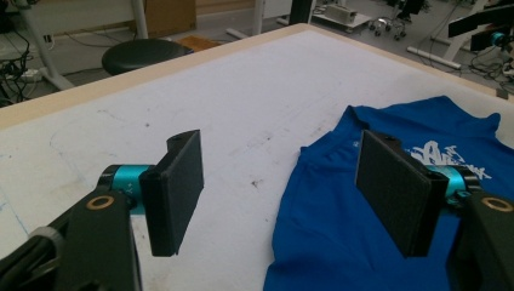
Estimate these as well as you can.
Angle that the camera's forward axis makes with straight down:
49 degrees
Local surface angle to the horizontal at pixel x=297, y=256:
10 degrees
